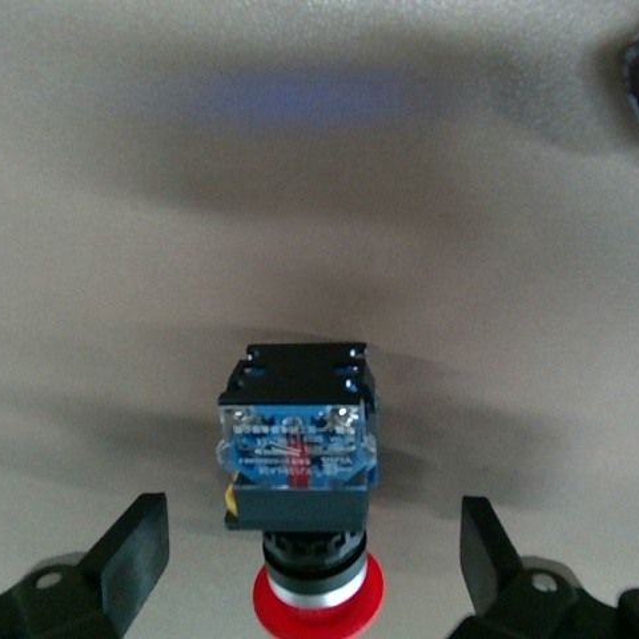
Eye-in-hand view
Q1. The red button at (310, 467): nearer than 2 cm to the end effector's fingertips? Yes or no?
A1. no

